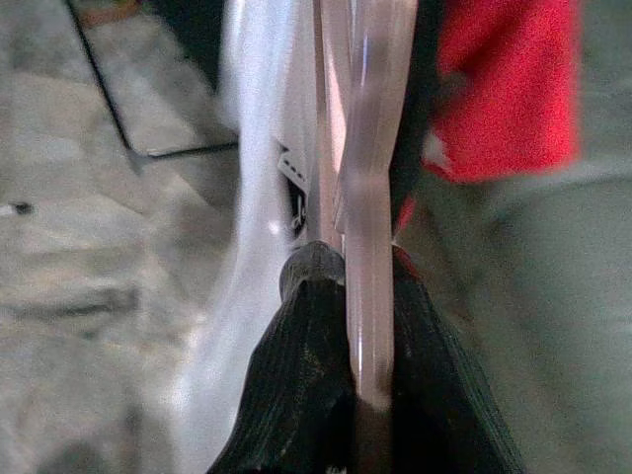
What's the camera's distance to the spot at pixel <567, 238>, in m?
0.44 m.
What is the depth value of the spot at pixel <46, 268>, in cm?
88 cm.
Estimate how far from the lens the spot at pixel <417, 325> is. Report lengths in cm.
6 cm.
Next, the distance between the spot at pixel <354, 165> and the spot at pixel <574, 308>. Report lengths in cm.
45 cm.
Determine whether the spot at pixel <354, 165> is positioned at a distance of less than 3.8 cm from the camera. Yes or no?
No.
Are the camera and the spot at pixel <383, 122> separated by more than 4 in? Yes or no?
No.
